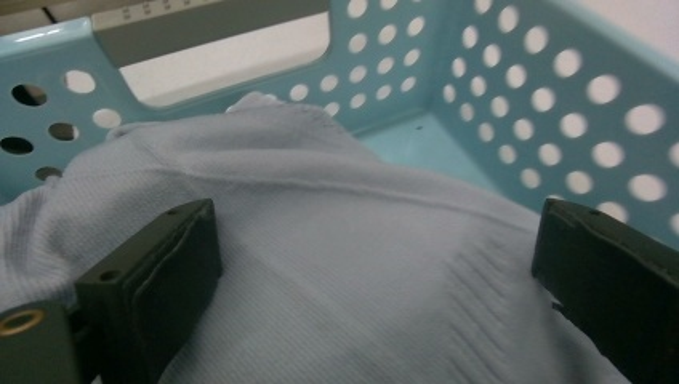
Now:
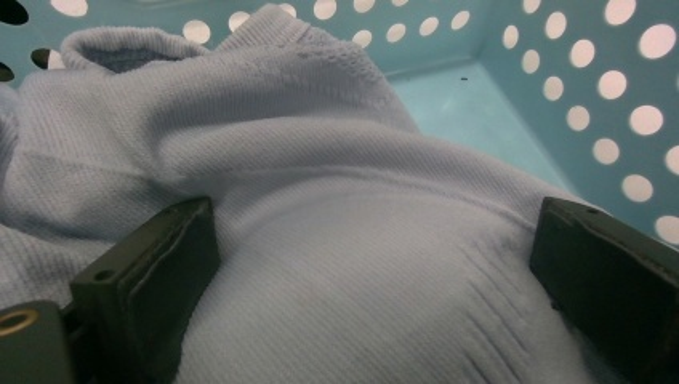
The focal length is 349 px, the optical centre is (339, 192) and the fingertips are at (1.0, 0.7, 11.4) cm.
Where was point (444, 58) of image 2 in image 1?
[400, 113]
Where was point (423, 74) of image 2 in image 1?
[385, 128]
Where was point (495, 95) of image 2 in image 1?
[446, 137]
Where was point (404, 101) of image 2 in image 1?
[372, 149]
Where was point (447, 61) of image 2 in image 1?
[403, 115]
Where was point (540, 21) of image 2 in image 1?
[467, 81]
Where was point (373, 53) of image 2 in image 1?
[342, 118]
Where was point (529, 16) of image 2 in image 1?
[459, 78]
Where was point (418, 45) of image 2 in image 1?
[377, 107]
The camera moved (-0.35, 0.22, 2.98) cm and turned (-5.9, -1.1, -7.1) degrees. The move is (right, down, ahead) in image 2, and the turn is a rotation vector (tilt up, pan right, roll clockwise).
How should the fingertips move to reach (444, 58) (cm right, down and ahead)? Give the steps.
Same point in image 1: (400, 113)
Lens distortion: small
Without the rotation = (400, 113) rotated by (5.9, 1.1, 7.1) degrees = (421, 83)
Parallax in y = 83 - 58 = 25 px
Pixels from centre = 83 - 192 = -109 px
Depth = (focal length · move down - pixels from centre · move ahead) / parallax = (349 · 0.22 - (-109) · 2.98) / 25 = (76.78 - (-324.82)) / 25 = 401.6 / 25 = 16.1 cm
Right of the camera = (x - centre x) · depth / focal length = (444 - 339) · 16.1 / 349 = 4.8 cm
Down from the camera = (y - centre y) · depth / focal length = (58 - 192) · 16.1 / 349 = -6.2 cm
From the fingertips = (right, down, depth) - fingertips = (4.8, -6.2, 16.1) - (1.0, 0.7, 11.4) = (3.8, -6.9, 4.7) cm
If I closed now, would that point be between the fingertips? no
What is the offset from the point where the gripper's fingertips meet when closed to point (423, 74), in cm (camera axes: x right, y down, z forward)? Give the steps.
Same point in image 1: (385, 128)
Lens distortion: small
Without the rotation = (385, 128) rotated by (5.9, 1.1, 7.1) degrees = (403, 97)
Parallax in y = 97 - 74 = 23 px
Pixels from centre = 97 - 192 = -95 px
Depth = (focal length · move down - pixels from centre · move ahead) / parallax = (349 · 0.22 - (-95) · 2.98) / 23 = (76.78 - (-283.1)) / 23 = 359.88 / 23 = 15.6 cm
Right of the camera = (x - centre x) · depth / focal length = (423 - 339) · 15.6 / 349 = 3.8 cm
Down from the camera = (y - centre y) · depth / focal length = (74 - 192) · 15.6 / 349 = -5.3 cm
From the fingertips = (right, down, depth) - fingertips = (3.8, -5.3, 15.6) - (1.0, 0.7, 11.4) = (2.8, -6.0, 4.2) cm
If I closed now, would that point be between the fingertips? no
